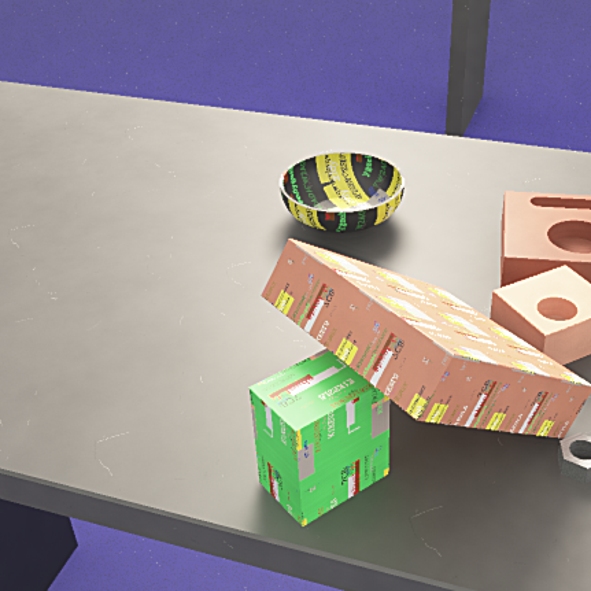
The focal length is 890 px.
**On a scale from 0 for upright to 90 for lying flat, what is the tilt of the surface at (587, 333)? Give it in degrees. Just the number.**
0

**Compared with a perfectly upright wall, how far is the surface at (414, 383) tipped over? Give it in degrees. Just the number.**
36

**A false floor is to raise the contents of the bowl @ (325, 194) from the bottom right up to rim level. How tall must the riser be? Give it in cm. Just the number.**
3.3

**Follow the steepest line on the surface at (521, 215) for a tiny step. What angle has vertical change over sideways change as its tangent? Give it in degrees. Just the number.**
0

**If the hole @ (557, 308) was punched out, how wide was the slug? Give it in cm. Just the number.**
2.7

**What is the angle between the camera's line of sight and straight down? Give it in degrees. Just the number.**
54

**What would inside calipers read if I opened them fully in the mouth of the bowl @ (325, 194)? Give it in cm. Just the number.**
10.1

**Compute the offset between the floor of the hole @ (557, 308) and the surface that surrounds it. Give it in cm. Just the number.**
1.6

